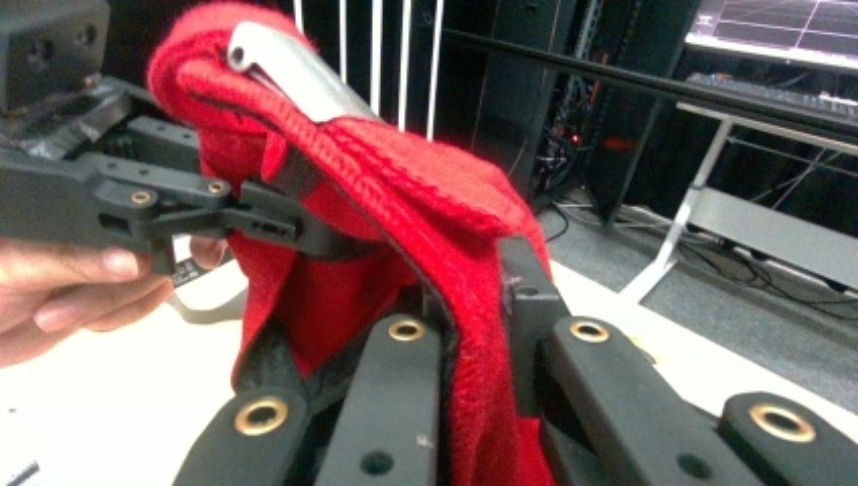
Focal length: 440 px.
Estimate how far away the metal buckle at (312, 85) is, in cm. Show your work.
Real size ≈ 2.7 cm
Opposite edges: (234, 34), (361, 117)
Size in the image = sqrt((361 - 234)^2 + (117 - 34)^2) = 152 px
Distance = focal length * real size / size in the image = 440 * 2.7 / 152 = 7.8 cm
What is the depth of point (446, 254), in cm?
7.7
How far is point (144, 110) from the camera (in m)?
0.182
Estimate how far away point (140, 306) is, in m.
0.200
